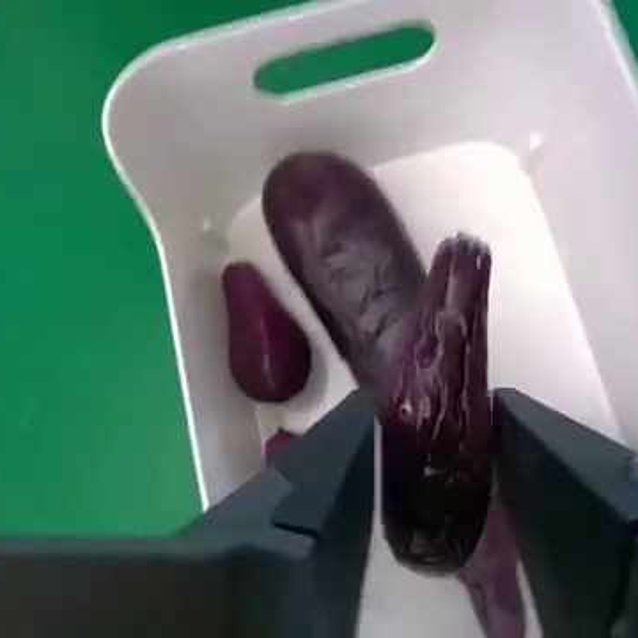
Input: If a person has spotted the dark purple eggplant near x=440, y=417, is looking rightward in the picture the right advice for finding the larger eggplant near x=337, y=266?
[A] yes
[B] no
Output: B
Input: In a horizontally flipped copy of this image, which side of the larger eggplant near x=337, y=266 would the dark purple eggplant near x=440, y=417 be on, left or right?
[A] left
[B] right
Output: A
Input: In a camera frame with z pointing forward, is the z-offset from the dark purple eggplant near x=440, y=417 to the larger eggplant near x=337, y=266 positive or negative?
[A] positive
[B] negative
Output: A
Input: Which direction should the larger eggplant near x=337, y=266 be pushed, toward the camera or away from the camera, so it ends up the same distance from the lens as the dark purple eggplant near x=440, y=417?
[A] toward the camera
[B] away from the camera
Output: A
